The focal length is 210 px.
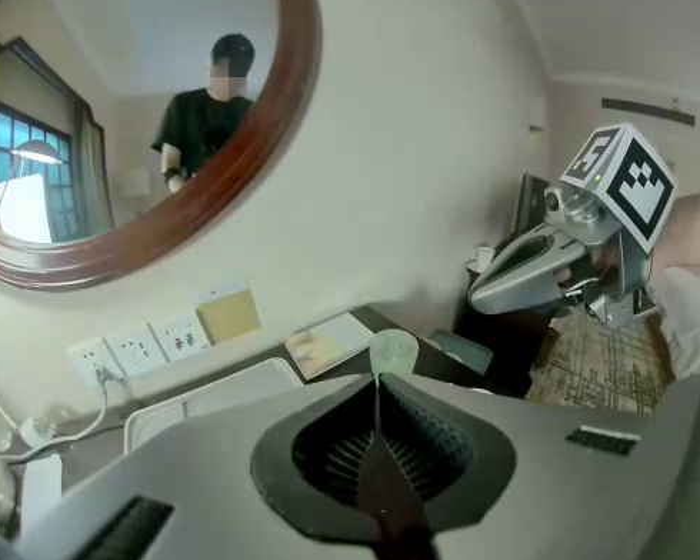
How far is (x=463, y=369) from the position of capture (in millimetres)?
384

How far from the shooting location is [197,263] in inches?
13.57

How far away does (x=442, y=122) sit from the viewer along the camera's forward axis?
1.870 ft

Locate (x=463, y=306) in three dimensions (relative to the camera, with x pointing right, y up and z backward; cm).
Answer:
(64.0, -15.9, -112.2)

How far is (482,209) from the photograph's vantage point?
3.077 feet

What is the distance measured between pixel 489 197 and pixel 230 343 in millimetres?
1266

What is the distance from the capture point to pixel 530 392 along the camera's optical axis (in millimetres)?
959

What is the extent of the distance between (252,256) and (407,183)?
0.458m

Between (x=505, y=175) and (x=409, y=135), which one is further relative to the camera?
(x=505, y=175)

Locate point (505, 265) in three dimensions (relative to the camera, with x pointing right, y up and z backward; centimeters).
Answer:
(15.2, 1.3, -18.0)

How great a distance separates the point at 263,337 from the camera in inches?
18.46

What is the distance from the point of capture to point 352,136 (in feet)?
1.393

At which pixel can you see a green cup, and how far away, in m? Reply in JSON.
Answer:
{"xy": [393, 353], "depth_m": 0.368}

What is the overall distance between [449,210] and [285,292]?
2.178 ft

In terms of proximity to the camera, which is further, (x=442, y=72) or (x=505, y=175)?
(x=505, y=175)

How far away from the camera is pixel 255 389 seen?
360 millimetres

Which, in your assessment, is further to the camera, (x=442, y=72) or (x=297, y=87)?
(x=442, y=72)

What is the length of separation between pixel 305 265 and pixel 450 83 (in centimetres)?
78.5
